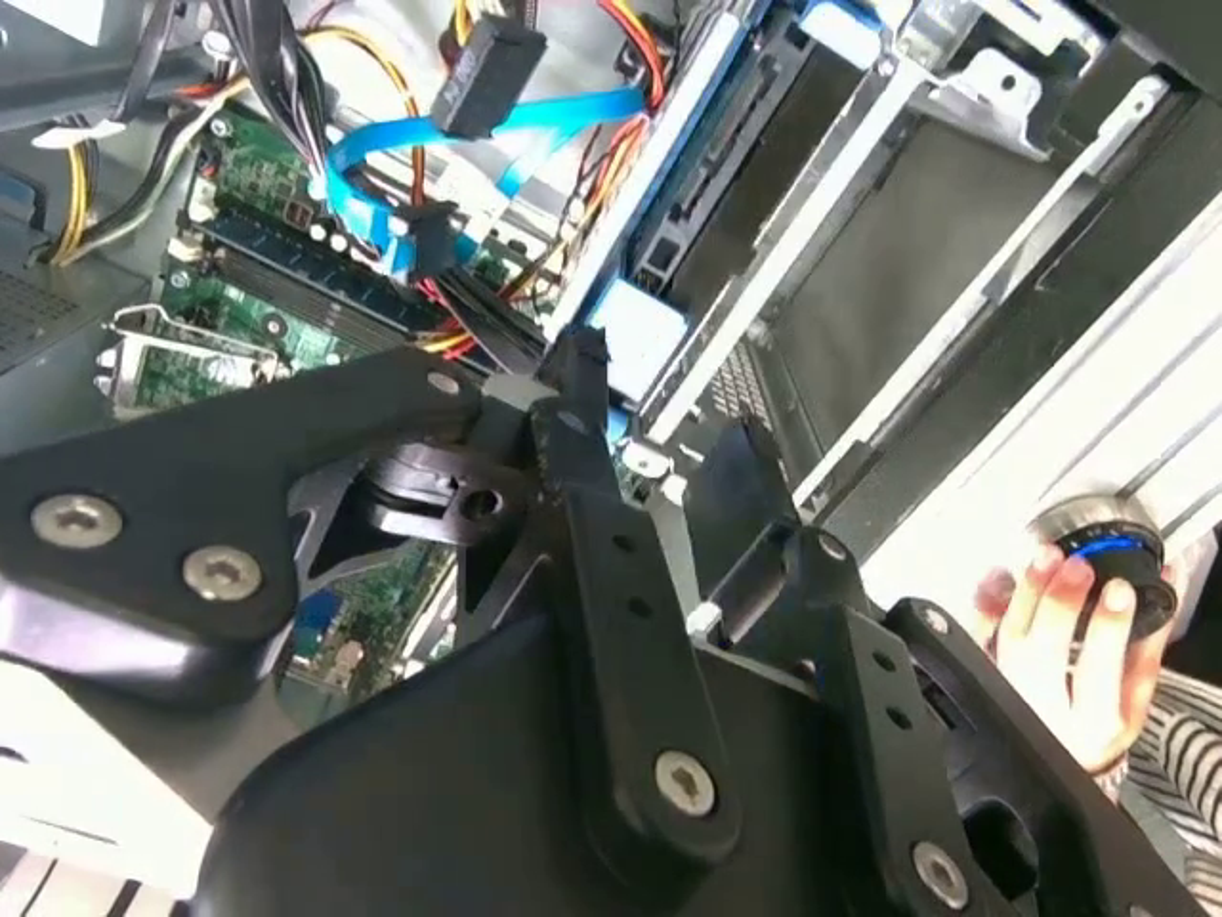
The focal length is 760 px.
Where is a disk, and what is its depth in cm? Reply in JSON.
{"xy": [640, 331], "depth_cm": 19.1}
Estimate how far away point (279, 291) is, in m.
0.325
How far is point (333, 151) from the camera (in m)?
0.175
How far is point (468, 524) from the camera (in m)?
0.106
